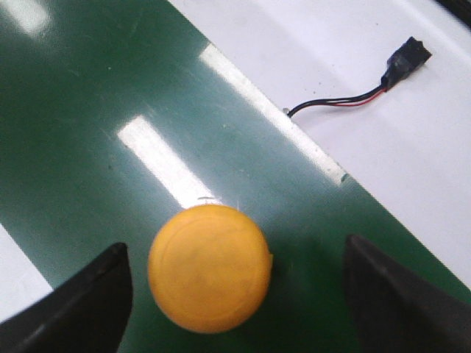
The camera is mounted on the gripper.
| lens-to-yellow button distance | 0.11 metres |
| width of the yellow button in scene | 0.04 metres |
